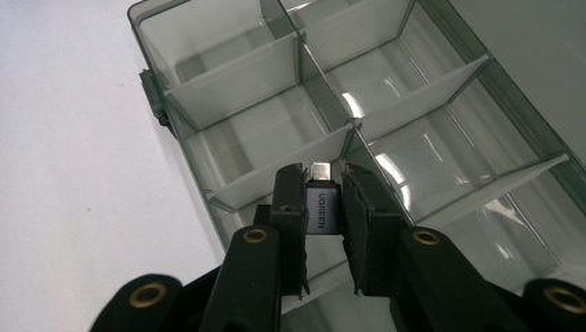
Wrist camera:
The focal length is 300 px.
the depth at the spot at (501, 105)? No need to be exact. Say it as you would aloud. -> thirteen centimetres
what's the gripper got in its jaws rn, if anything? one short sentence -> The gripper is holding a small grey and black UGREEN adapter with a silver metal connector.
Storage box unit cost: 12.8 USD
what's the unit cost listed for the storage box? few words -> 12.8 USD
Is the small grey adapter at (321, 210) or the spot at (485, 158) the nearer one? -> the small grey adapter at (321, 210)
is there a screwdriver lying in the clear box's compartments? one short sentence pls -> No, there's no screwdriver visible in the compartments.
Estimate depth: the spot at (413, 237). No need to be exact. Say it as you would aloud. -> seven centimetres
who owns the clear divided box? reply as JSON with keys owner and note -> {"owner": null, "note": "can't tell from the photo"}
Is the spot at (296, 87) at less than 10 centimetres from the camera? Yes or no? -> no
